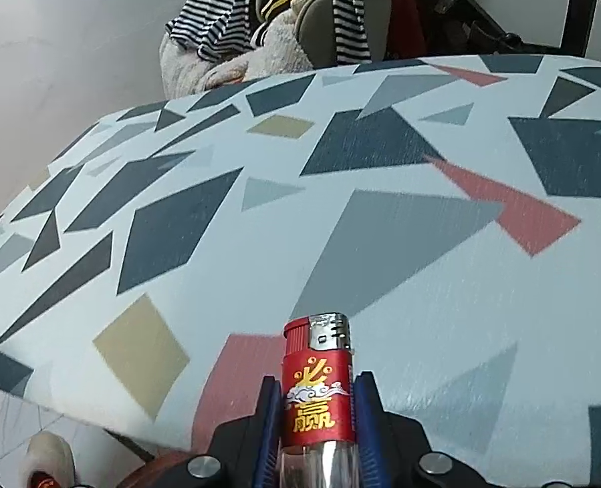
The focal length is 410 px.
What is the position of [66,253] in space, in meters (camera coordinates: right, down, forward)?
(-0.230, 0.004, 0.358)

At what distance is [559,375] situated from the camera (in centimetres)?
14.6

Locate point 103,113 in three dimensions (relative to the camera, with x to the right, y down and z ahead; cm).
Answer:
(-61.5, -42.0, 114.1)

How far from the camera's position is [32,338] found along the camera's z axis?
0.885 ft

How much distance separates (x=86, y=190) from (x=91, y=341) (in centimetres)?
29.7

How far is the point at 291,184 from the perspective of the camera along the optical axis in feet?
1.09

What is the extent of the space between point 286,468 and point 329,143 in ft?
1.05

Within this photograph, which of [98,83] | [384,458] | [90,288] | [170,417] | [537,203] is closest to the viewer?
[384,458]

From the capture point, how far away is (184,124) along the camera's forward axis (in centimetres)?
55.9

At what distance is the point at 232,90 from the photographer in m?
0.64

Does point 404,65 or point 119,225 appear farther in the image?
point 404,65

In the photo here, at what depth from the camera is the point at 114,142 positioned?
2.000 feet

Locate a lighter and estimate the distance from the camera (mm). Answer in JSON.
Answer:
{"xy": [320, 434], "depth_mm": 105}

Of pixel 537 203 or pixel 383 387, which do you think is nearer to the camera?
pixel 383 387

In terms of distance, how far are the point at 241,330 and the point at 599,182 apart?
0.26 meters

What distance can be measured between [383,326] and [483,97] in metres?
0.32

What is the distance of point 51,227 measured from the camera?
0.42 meters

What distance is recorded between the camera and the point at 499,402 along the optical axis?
0.15 metres
